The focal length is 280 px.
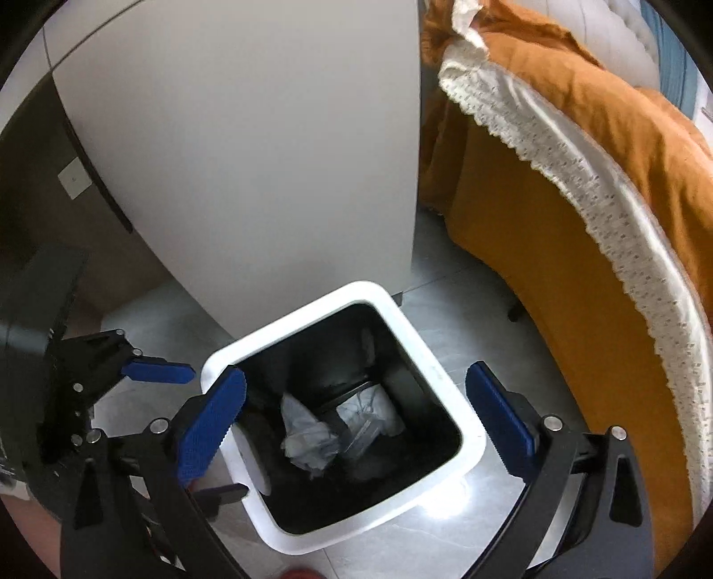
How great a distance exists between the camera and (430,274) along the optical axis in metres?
0.631

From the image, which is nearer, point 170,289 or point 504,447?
point 504,447

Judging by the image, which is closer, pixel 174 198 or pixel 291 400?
pixel 174 198

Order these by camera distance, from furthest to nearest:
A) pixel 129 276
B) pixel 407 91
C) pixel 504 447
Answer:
pixel 129 276 > pixel 407 91 > pixel 504 447

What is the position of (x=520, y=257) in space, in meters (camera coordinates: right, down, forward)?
(0.256, -0.055, 0.365)

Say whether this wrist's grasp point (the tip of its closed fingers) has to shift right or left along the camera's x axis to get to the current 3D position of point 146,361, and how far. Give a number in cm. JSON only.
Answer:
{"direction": "left", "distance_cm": 14.4}

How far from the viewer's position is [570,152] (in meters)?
0.182

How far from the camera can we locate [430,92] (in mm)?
417

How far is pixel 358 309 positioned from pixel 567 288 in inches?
10.91

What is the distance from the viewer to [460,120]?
0.386 meters

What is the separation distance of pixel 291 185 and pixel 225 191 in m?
0.069

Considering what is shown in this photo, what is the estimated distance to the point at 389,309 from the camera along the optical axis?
25.4 centimetres

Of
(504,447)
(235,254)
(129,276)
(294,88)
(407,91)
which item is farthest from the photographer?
(129,276)

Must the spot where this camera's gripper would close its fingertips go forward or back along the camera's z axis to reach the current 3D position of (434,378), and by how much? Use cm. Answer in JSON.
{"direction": "forward", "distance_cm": 8.3}

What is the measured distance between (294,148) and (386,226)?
17.1 cm

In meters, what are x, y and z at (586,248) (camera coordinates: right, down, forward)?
(0.258, -0.049, 0.220)

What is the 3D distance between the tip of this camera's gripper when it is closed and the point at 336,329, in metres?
0.169

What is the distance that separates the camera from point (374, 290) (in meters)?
0.266

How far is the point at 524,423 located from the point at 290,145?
0.268 metres

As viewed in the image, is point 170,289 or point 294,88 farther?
point 170,289

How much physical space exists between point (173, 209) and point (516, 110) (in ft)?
1.275

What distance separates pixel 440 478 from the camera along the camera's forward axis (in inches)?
6.50

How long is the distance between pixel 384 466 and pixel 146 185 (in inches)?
19.26

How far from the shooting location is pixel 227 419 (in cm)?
8.5

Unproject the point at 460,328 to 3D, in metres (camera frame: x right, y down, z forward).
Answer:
(0.224, 0.077, 0.549)

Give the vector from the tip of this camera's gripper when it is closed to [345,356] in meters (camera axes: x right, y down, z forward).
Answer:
(-0.014, 0.049, 0.232)

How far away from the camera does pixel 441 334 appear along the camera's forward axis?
0.547m
